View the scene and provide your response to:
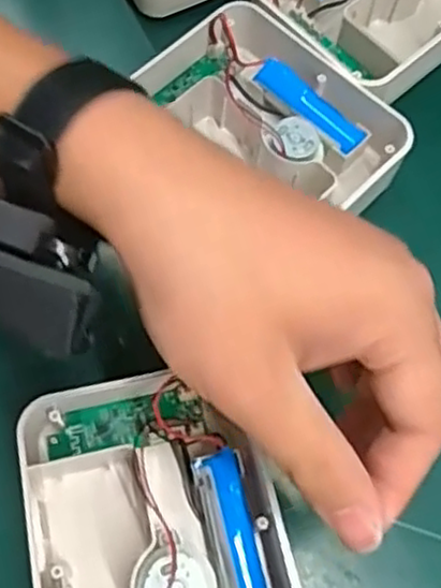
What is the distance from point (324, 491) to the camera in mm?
249

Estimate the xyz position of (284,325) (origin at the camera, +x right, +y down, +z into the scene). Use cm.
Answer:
(1.9, 0.9, 22.7)

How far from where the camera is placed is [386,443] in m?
0.254

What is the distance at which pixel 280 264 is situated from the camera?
221 millimetres

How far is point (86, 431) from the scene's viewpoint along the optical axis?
0.336 metres

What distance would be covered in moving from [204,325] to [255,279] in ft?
0.069

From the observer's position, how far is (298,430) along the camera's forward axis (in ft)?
0.792

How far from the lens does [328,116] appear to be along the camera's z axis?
38.2 cm

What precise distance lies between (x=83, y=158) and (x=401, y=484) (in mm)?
148

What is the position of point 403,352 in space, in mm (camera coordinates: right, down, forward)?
(56, 17, 232)

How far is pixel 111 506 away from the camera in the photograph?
33.3 centimetres

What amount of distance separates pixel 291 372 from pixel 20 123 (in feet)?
0.376

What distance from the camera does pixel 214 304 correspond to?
0.733ft

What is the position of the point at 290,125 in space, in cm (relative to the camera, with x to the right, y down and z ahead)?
(3.5, -8.6, 36.6)

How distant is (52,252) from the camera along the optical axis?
240 mm

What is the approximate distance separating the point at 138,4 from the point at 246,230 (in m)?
0.260

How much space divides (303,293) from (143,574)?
0.460ft
